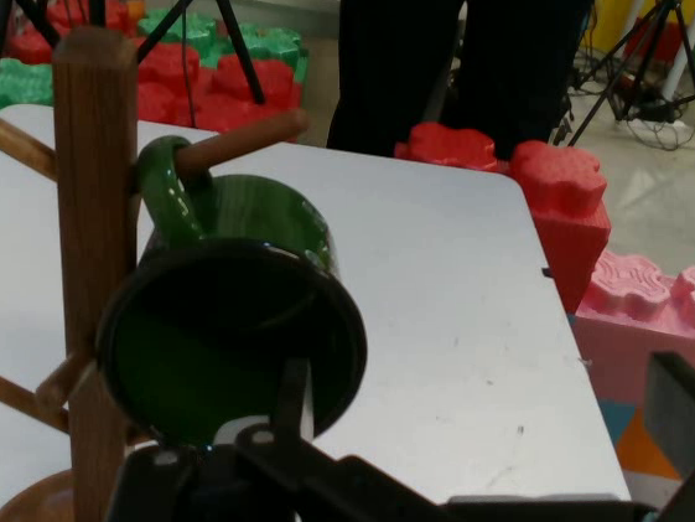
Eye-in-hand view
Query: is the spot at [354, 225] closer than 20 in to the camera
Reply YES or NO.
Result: NO
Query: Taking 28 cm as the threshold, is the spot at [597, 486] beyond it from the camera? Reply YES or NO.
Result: YES
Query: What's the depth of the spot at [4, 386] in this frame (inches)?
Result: I'd say 12.2 in.
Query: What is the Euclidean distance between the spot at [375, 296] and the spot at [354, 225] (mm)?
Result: roughly 114 mm
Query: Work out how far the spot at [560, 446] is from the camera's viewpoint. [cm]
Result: That's 55.2 cm.
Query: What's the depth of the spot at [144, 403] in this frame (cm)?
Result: About 27.0 cm from the camera.
